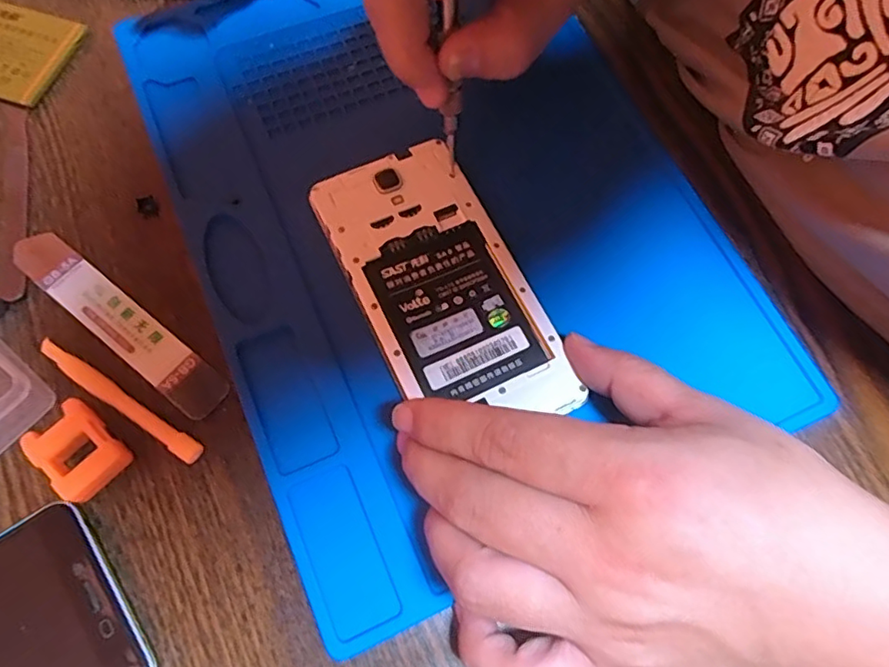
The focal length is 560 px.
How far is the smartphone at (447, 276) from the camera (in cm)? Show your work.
Edge pixels: (417, 145), (558, 414)
Real size parallel to the image plane ≈ 13.2 cm
Size in the image = sqrt((558 - 417)^2 + (414 - 145)^2) = 304 px
Depth = focal length * real size / size in the image = 560 * 13.2 / 304 = 24.3 cm
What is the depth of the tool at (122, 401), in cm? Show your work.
Edge pixels: (41, 345), (199, 458)
Real size parallel to the image plane ≈ 7.9 cm
Size in the image = sqrt((199 - 41)^2 + (458 - 345)^2) = 194 px
Depth = focal length * real size / size in the image = 560 * 7.9 / 194 = 22.8 cm
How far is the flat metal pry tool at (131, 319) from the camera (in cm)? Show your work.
Edge pixels: (22, 239), (215, 408)
Real size parallel to the image plane ≈ 10.9 cm
Size in the image = sqrt((215 - 22)^2 + (408 - 239)^2) = 257 px
Depth = focal length * real size / size in the image = 560 * 10.9 / 257 = 23.8 cm
